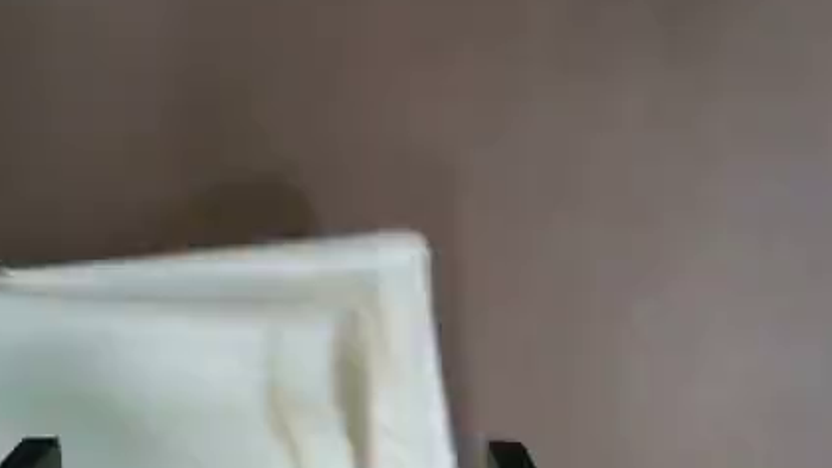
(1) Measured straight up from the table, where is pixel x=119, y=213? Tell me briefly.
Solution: Measured up from the table, pixel x=119, y=213 is at 0 millimeters.
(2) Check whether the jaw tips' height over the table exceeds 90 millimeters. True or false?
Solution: true
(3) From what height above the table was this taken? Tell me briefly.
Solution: The camera is 326 millimeters above the table.
